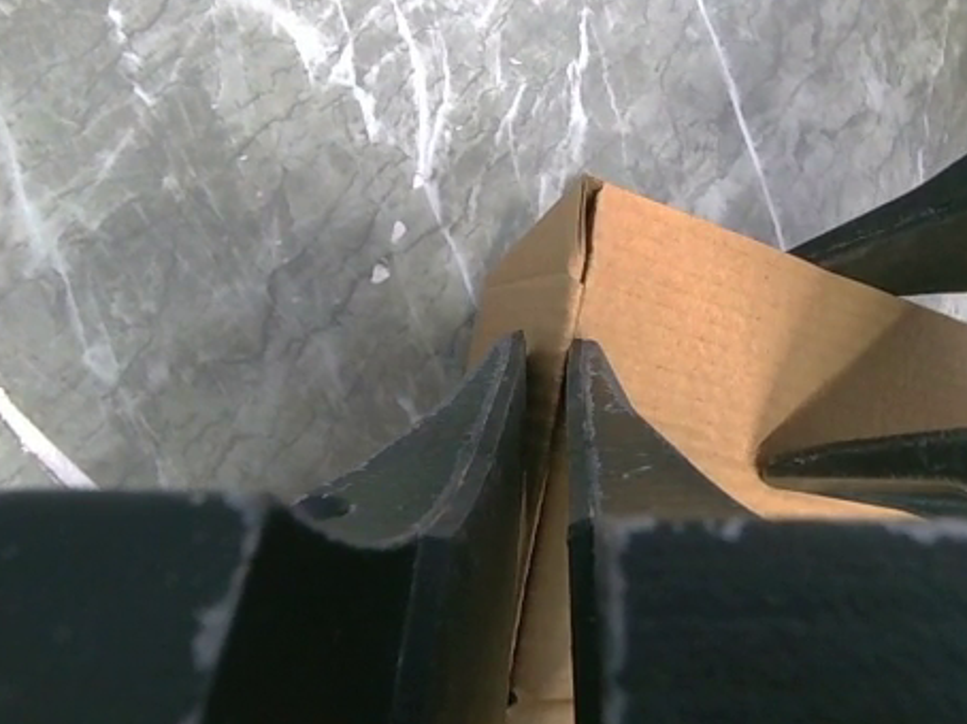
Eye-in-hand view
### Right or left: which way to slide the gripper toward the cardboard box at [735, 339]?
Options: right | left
right

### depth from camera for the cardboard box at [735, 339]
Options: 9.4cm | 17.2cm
17.2cm

